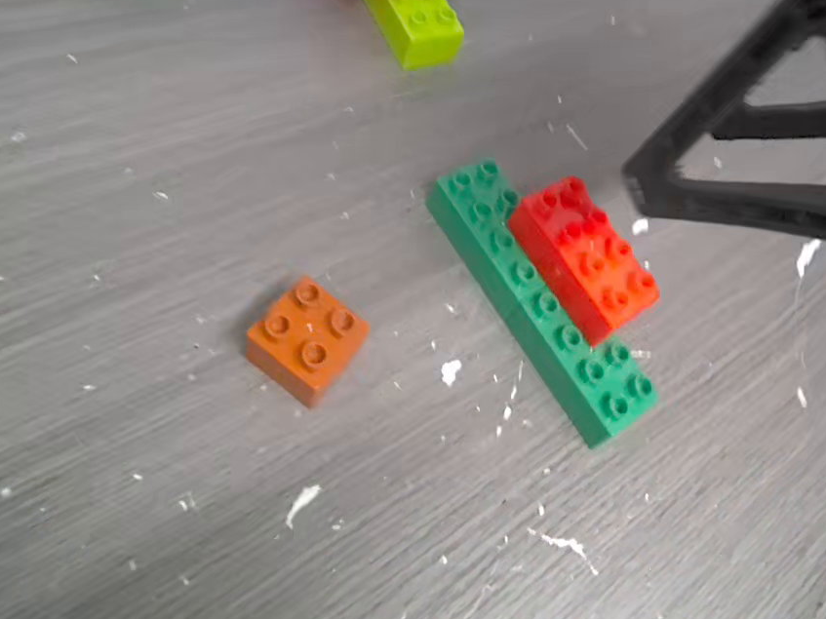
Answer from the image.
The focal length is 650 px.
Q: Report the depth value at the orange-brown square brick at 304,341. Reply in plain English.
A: About 23.3 cm from the camera.
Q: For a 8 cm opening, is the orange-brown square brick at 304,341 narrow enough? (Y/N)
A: Y
